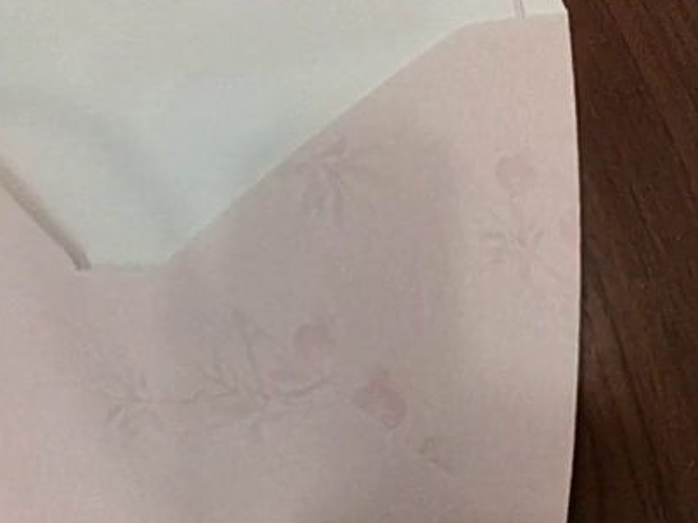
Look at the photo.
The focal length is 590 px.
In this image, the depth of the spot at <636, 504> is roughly 93 millimetres.
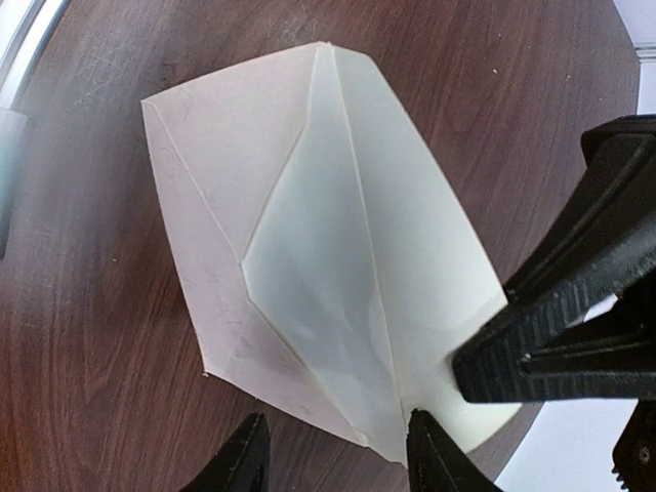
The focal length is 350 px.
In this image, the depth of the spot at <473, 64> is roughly 239 millimetres.
